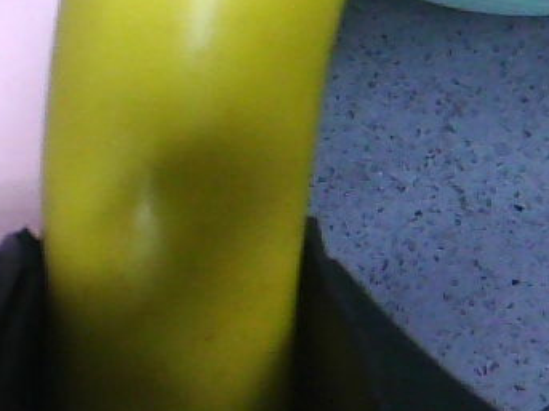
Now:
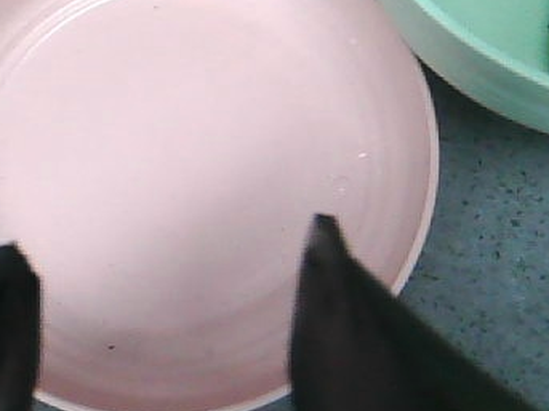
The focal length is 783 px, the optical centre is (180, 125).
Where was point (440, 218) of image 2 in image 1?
hidden
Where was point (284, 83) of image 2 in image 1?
out of view
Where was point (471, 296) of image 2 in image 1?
[323, 154]
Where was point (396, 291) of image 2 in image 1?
hidden
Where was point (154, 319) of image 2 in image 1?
[3, 168]
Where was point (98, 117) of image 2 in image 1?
out of view
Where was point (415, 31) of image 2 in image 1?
out of view
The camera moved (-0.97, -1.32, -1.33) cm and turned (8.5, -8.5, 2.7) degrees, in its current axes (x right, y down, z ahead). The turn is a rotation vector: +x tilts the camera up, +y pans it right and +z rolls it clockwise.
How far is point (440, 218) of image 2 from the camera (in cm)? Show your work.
Same point in image 1: hidden, so can't triangulate
Estimated depth: about 29.2 cm
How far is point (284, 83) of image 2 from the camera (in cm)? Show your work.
Same point in image 1: out of view, so can't triangulate
Estimated depth: about 31.4 cm
